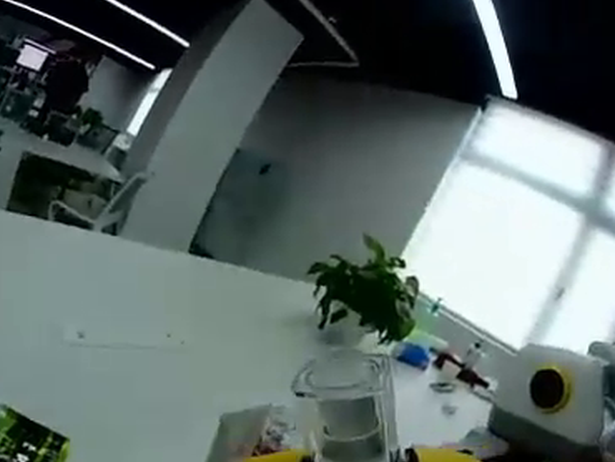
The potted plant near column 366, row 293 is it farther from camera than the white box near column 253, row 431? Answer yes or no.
yes
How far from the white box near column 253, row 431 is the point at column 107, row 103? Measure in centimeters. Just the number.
662.7
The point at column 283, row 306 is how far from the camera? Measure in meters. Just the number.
1.271
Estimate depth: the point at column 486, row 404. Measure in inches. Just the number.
45.7
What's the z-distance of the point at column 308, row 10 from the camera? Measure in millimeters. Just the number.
2793
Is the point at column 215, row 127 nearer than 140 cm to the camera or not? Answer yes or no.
no
